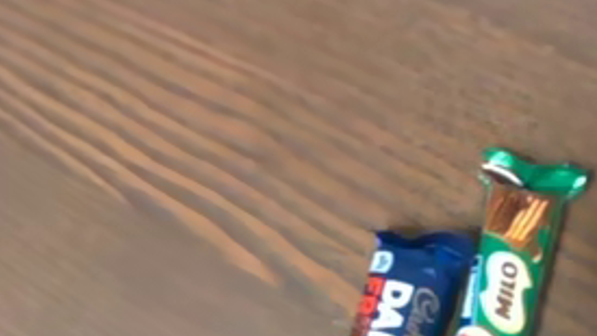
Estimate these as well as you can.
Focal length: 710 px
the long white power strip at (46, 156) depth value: not in view
